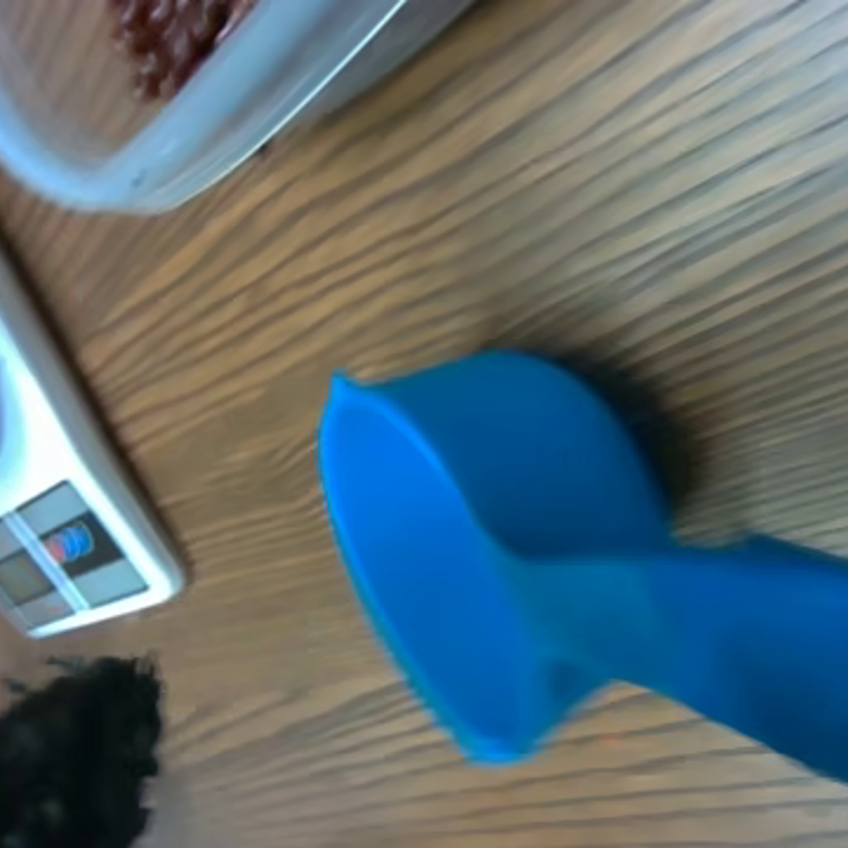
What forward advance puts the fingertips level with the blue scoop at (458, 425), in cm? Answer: It's 6.7 centimetres.
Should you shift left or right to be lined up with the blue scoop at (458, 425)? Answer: I'm going with left.
